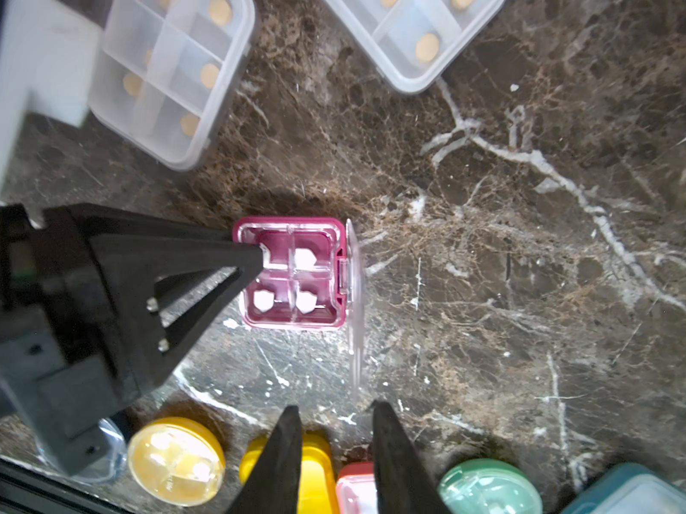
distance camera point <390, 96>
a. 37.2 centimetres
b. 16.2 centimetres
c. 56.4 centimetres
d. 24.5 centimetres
b
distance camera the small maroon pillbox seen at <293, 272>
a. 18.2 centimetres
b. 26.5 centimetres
a
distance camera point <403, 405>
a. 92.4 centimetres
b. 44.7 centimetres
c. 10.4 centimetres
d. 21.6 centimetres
d
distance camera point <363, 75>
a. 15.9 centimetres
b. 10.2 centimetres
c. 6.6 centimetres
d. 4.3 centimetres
a
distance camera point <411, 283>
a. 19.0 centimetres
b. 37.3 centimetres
a
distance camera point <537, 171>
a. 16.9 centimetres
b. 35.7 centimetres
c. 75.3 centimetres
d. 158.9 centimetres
a
